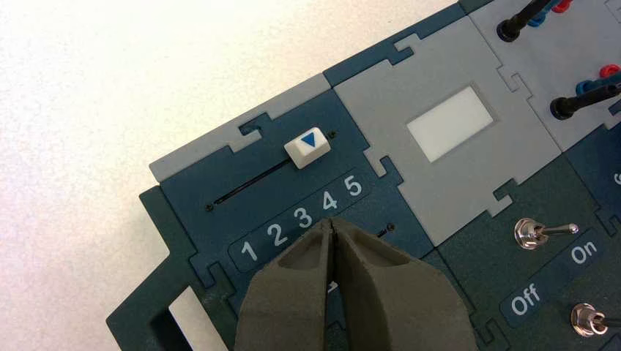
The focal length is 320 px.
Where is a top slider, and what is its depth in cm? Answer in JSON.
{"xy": [307, 146], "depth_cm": 14.5}
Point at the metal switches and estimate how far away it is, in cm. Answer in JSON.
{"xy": [537, 232], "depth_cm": 16.4}
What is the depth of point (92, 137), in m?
0.23
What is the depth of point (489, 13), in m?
0.19
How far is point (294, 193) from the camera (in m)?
0.16
